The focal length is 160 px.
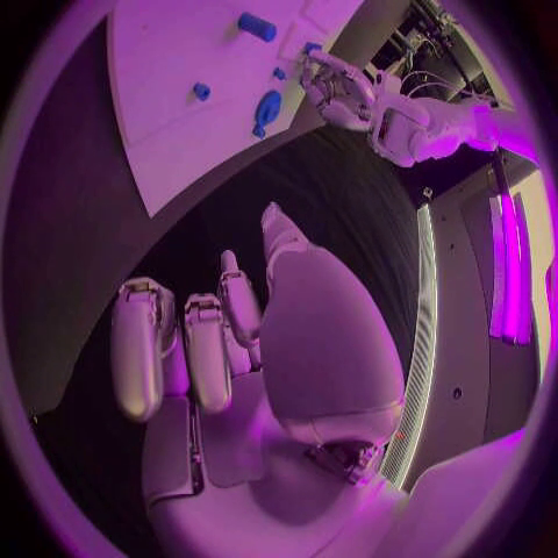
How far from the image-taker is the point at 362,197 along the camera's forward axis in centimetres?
108.9

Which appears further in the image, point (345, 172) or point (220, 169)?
point (345, 172)

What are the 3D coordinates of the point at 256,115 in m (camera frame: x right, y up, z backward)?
(-0.032, 0.233, -0.221)

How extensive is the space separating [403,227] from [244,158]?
73.16 inches

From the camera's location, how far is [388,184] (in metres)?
1.427

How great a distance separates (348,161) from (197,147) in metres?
1.378

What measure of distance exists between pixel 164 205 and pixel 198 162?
75mm

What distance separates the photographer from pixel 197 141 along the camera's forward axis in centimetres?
17.0

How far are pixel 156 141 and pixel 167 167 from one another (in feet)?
0.143

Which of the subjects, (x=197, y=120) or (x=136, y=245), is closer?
(x=197, y=120)

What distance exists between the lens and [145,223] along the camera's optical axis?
0.623 feet

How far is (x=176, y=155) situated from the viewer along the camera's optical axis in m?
0.157

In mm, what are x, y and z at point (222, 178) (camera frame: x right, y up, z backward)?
(-115, 177, -309)

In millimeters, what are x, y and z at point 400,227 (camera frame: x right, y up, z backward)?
(1346, 440, -1322)

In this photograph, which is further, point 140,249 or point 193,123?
point 140,249

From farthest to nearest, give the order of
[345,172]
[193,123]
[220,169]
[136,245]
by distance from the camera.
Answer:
1. [345,172]
2. [220,169]
3. [136,245]
4. [193,123]

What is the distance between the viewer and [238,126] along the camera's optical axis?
0.703 ft

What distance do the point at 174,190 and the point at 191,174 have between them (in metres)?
0.033

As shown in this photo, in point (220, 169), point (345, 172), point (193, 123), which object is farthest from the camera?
point (345, 172)

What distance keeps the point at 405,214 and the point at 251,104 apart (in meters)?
2.114

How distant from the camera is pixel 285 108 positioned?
0.897 feet

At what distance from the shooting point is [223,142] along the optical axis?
0.218 m

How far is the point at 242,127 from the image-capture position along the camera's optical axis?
0.735 ft
